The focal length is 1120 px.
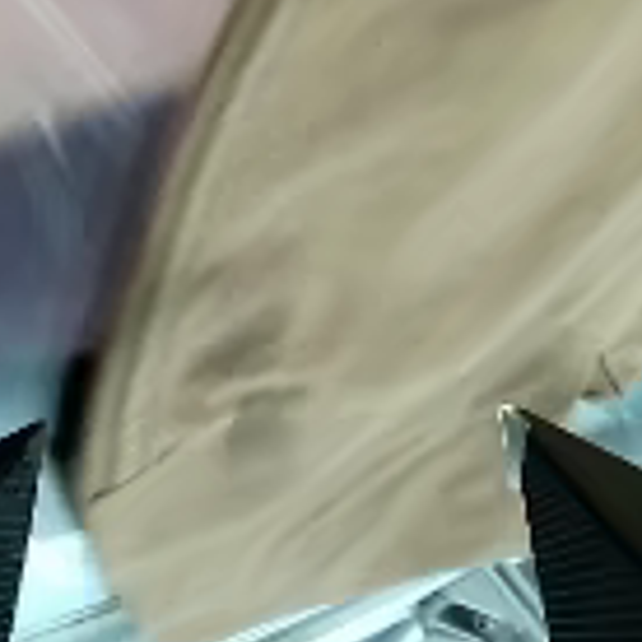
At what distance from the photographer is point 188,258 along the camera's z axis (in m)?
0.208

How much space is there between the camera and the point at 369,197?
0.226m

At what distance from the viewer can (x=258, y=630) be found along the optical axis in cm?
39.4

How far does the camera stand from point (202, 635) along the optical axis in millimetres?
363

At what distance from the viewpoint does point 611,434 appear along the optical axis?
0.591 metres

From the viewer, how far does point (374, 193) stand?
226 mm

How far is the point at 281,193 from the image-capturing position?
0.209m
